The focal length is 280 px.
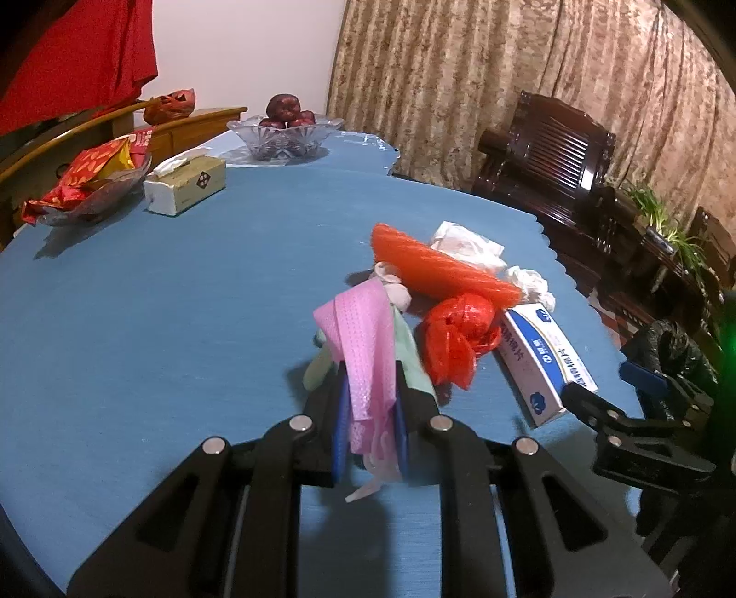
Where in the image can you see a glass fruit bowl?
(285, 134)

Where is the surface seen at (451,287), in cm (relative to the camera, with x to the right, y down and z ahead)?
(6.4, -1.1, 21.6)

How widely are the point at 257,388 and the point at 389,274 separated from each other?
0.442 ft

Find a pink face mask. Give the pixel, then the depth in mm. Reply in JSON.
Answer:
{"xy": [364, 341], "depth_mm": 116}

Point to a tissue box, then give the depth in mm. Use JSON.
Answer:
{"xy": [186, 186], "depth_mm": 316}

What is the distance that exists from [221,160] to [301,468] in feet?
1.511

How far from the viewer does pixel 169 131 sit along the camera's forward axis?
0.789 metres

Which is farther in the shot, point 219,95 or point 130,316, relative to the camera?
point 219,95

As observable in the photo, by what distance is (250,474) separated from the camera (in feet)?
0.199

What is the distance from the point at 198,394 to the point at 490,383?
21.3 cm

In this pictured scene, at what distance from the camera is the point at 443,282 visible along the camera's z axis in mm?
217

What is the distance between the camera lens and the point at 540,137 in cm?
132.4

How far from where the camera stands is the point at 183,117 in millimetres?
847

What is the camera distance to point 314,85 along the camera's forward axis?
1.798 meters

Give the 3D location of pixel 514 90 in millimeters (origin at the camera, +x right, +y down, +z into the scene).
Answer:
(982, -1446, 1337)

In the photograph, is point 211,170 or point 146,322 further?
point 211,170

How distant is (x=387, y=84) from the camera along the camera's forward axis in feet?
5.734

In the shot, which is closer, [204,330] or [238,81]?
[204,330]

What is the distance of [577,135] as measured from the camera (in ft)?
3.907

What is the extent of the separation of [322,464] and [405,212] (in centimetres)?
37.3
